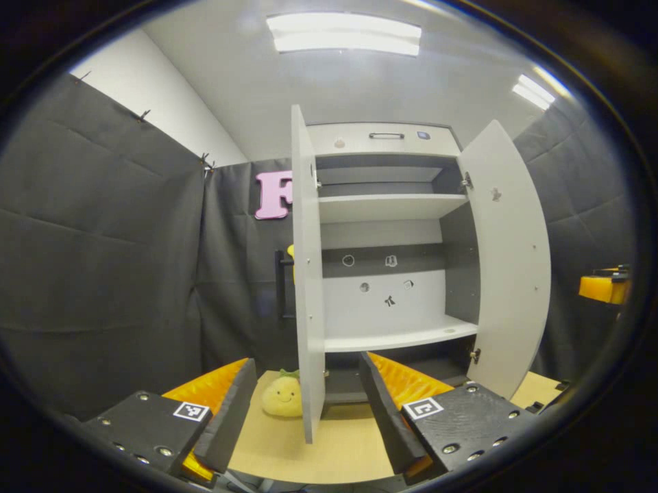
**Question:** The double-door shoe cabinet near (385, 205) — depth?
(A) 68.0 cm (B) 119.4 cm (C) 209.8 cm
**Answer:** (A) 68.0 cm

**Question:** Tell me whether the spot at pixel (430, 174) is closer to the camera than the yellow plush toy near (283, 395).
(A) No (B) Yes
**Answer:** (A) No

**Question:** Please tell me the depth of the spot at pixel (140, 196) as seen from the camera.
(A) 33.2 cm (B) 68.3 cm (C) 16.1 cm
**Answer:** (B) 68.3 cm

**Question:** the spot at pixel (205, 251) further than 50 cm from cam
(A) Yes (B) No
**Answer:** (A) Yes

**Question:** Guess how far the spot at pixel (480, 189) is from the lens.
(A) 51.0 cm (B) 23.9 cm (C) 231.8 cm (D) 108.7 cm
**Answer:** (A) 51.0 cm

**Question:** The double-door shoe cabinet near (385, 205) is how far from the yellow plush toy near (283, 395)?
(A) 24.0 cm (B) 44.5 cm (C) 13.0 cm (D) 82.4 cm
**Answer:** (D) 82.4 cm

